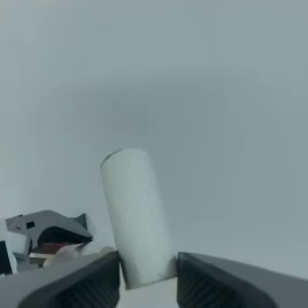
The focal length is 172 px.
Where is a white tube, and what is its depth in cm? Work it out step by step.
Location: (138, 209)
Edges: (119, 151), (154, 282)
Span in the image = sqrt((154 - 119)**2 + (282 - 151)**2) = 136 px
Actual span ~ 9.3 cm
Distance = focal length * actual span / span in the image = 172 * 9.3 / 136 = 11.8 cm
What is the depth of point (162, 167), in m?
0.340
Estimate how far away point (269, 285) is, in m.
0.054
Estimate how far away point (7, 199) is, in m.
0.354
